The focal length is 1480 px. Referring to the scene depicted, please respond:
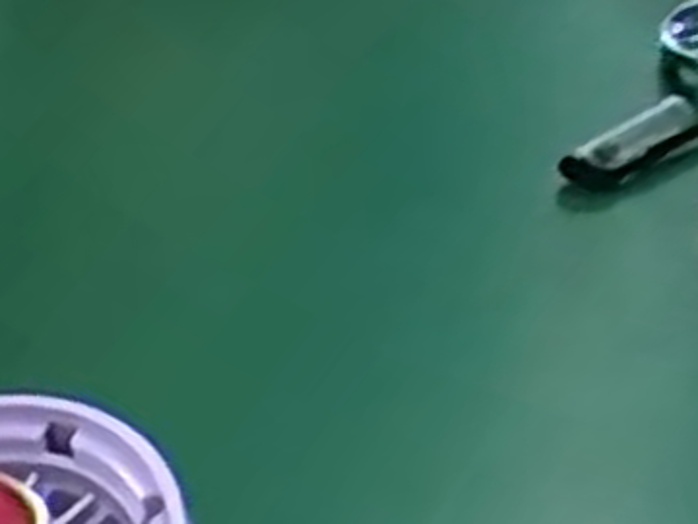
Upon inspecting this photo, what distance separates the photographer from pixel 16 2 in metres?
1.001

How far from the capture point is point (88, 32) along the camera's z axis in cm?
97.4

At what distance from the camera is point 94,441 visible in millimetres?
206

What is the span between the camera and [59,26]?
992 millimetres

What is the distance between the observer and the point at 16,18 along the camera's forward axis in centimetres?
101.6

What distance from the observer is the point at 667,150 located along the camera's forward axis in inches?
14.99

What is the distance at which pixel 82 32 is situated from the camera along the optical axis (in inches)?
38.34
